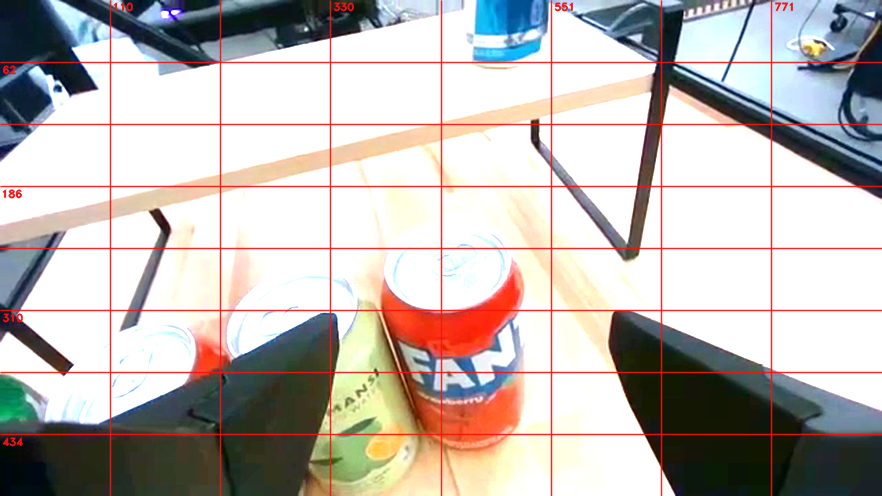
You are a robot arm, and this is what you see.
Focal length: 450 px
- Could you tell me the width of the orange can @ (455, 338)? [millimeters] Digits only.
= 59
